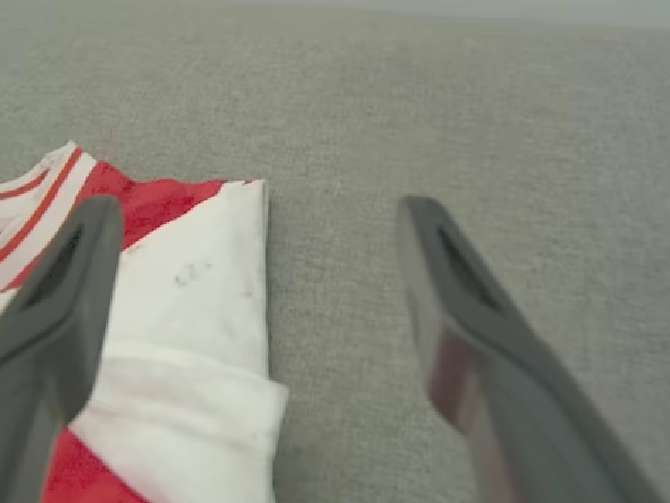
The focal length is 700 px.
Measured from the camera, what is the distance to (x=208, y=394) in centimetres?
17.4

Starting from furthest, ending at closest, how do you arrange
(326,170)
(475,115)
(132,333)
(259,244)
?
(475,115) → (326,170) → (259,244) → (132,333)

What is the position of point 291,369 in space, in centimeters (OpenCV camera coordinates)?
(-1.5, 3.8, 22.8)

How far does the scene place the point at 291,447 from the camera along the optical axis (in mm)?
212

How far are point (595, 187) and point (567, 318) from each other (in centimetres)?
7.1

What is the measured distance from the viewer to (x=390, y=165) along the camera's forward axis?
297 millimetres

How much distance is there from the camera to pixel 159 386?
18.0 centimetres

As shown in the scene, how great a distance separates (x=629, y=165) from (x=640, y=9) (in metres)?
0.315

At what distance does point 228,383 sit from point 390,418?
0.211 ft

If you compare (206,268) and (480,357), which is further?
(206,268)

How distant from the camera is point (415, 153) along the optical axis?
0.995 feet

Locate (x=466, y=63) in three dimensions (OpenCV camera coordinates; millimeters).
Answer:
(68, -99, 363)

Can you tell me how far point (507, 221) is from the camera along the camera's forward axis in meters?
0.274

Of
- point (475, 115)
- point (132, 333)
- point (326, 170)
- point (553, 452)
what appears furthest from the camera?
point (475, 115)

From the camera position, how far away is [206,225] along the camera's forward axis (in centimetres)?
24.6

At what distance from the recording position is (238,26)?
39.8cm

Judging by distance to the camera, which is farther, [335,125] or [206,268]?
[335,125]

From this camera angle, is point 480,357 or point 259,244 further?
point 259,244

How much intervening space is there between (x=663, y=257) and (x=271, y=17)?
10.15 inches

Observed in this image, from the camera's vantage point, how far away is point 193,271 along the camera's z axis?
0.233 metres

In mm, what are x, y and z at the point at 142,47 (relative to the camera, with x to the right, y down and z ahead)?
(-110, -117, 377)

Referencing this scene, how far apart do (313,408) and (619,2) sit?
46.9 centimetres

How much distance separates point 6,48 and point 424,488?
1.089 ft
